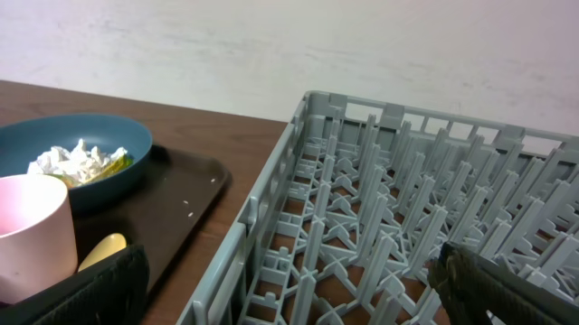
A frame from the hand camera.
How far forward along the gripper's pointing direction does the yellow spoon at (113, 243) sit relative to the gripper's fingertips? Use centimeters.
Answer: Approx. 15.1 centimeters.
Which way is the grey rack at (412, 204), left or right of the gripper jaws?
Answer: Right.
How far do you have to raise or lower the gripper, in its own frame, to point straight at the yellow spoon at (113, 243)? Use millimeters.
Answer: Down: 119 millimeters.
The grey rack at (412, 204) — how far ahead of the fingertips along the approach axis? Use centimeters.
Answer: Approx. 20.6 centimeters.
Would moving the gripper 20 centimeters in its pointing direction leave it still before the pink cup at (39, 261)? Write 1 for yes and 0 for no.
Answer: 0
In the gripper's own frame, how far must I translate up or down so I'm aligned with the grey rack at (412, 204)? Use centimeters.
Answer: Down: 10.8 centimeters.
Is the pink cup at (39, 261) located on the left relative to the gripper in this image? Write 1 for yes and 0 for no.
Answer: 1
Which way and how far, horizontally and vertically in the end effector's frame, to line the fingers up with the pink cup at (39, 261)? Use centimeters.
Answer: Left: 18.4 centimeters, down: 8.6 centimeters.
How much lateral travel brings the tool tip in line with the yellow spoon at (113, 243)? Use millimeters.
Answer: Left: 169 millimeters.
